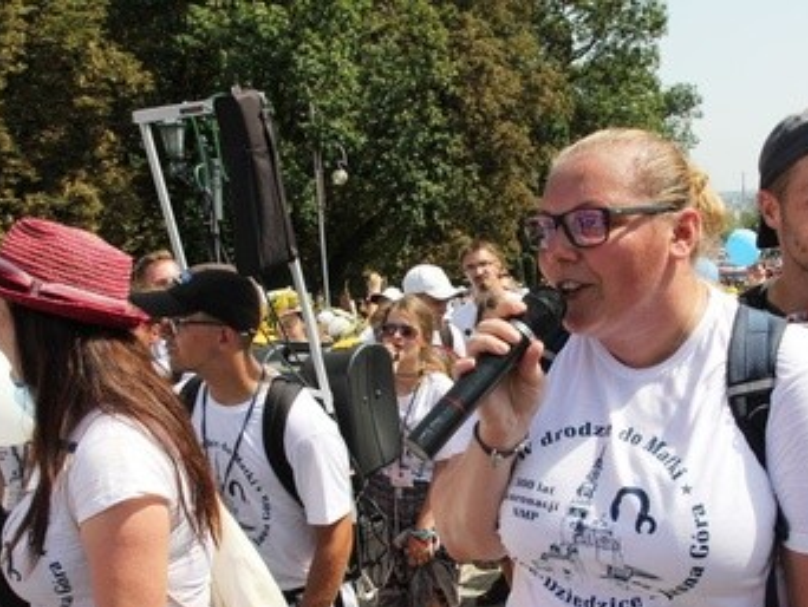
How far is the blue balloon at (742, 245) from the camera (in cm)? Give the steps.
Edges: (742, 228), (742, 268)
Physical span ≈ 30.5 cm
Apparent span = 268 - 228 = 40 px
Focal length ≈ 1010 px
Distance = focal length × physical span / apparent span = 1010 × 30.5 / 40 = 770.1 cm
